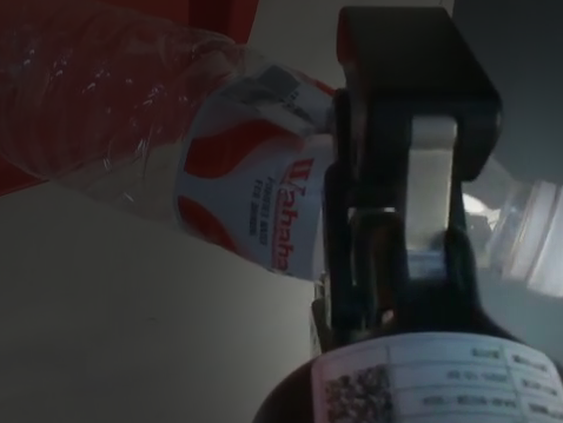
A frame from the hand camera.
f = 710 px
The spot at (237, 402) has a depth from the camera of 740 millimeters.
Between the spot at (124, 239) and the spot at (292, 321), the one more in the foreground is the spot at (124, 239).
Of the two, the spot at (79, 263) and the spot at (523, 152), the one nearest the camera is the spot at (79, 263).
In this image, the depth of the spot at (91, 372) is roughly 565 millimeters.
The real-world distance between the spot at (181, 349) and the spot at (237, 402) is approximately 143 millimeters.
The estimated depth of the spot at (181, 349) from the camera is 627 millimeters.
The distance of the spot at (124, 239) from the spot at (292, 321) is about 261 millimeters.
